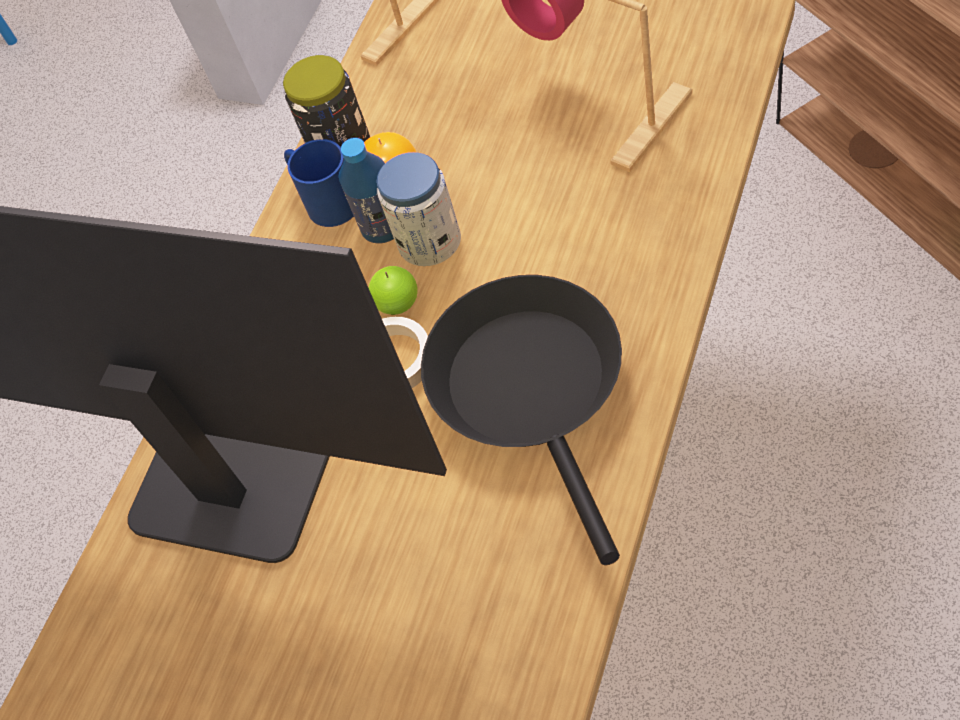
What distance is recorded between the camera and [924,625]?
1.897m

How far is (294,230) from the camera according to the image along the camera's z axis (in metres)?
1.632

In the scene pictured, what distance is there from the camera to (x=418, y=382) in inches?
57.56

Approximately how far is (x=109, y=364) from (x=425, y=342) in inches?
15.31

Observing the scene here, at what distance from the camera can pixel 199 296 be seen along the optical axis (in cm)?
103.1

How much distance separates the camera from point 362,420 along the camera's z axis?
116.0 centimetres

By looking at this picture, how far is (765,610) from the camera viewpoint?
1.954 metres

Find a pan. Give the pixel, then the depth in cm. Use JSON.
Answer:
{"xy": [527, 373], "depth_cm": 144.0}

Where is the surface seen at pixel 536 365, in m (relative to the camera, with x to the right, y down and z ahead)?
(0.068, 0.007, 1.444)

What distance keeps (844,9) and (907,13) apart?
108 mm

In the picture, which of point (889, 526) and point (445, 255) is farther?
point (889, 526)

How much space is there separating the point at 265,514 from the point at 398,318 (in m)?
0.294

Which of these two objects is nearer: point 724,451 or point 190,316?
point 190,316

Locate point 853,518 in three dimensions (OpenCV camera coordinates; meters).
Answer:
(0.631, 0.268, 2.011)

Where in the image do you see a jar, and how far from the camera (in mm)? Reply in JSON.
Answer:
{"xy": [323, 101], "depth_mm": 1556}

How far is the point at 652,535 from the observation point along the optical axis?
6.750 feet

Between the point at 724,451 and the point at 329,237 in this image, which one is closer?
the point at 329,237

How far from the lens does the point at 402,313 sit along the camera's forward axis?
152.5 centimetres

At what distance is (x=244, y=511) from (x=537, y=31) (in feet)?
2.442
